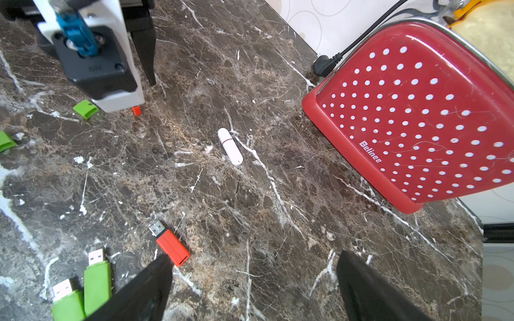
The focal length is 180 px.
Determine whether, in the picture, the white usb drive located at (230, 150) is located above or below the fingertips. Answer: Above.
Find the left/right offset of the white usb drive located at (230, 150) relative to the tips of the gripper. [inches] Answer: Left: 1.6 in.
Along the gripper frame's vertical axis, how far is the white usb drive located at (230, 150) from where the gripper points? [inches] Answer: Down: 0.8 in.
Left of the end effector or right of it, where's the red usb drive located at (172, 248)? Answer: Left.
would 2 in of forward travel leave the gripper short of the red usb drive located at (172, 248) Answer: Yes.
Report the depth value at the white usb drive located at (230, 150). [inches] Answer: Around 10.5 in.
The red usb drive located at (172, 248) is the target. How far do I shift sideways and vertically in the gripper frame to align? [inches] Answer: Left: 3.8 in, down: 3.3 in.
